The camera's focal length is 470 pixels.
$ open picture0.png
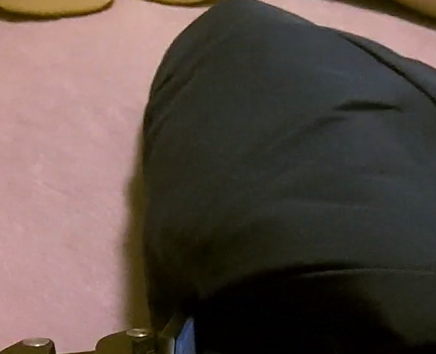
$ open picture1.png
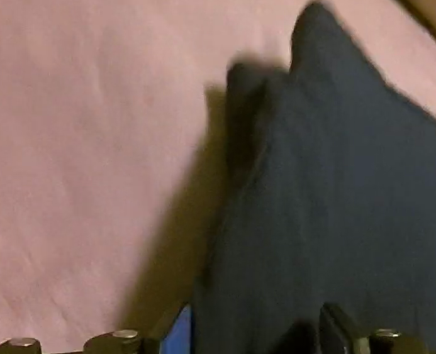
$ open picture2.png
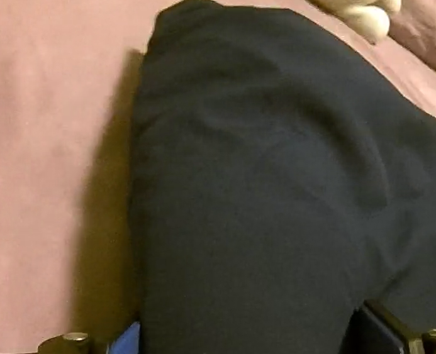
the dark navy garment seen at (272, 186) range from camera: 15.7 centimetres
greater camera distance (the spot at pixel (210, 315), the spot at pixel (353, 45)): the spot at pixel (353, 45)
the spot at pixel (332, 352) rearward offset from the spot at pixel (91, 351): 2.6 centimetres
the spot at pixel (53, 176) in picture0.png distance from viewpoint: 23.9 centimetres
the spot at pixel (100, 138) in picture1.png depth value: 24.2 centimetres
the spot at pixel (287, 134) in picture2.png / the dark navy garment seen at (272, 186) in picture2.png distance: 2.7 centimetres
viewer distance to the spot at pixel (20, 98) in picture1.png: 22.6 centimetres
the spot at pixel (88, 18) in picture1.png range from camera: 28.6 centimetres
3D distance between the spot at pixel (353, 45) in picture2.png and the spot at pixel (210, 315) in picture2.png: 54.4 centimetres
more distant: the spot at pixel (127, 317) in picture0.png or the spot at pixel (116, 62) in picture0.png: the spot at pixel (116, 62) in picture0.png
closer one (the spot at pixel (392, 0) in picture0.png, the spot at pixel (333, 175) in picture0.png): the spot at pixel (333, 175) in picture0.png
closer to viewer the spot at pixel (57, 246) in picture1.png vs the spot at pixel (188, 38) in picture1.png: the spot at pixel (57, 246) in picture1.png
